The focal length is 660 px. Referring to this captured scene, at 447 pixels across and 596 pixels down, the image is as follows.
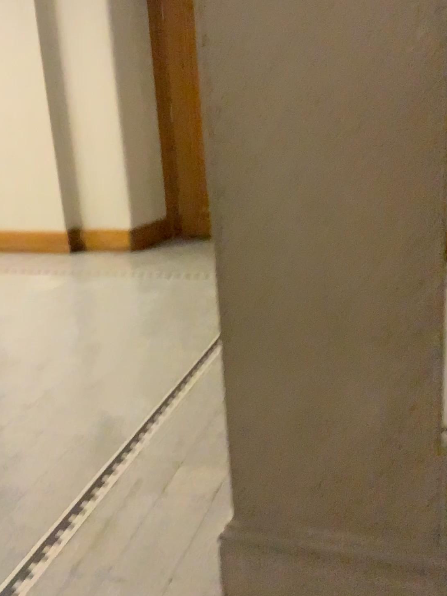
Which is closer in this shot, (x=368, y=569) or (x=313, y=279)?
(x=313, y=279)

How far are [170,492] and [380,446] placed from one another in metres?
1.12

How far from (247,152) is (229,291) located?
342 millimetres

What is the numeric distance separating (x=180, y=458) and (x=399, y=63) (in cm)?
187

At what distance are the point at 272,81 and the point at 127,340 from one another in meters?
2.82

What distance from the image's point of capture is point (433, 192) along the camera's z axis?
140 centimetres

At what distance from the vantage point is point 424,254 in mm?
1432

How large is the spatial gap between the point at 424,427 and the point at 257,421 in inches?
16.1

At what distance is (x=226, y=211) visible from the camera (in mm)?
1558

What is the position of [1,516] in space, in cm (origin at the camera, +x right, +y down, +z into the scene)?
(-79, 78, 241)

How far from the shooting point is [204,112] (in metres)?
1.49

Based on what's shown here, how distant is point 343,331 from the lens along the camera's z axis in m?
1.55

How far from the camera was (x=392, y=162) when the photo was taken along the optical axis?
4.60 feet

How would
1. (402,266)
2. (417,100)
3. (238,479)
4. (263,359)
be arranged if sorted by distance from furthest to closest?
(238,479) → (263,359) → (402,266) → (417,100)

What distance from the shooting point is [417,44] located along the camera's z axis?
51.7 inches

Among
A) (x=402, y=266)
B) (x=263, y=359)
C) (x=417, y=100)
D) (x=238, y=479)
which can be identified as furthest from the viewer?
(x=238, y=479)

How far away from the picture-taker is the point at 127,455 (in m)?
2.76

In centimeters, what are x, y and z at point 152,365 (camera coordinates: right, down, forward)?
(-39, 37, 366)

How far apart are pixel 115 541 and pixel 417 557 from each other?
1039mm

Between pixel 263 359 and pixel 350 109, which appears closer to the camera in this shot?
pixel 350 109

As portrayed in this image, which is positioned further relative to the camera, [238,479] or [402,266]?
[238,479]

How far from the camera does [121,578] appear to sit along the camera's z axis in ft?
6.79

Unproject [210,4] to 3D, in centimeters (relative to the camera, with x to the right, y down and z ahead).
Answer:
(-3, -64, 141)
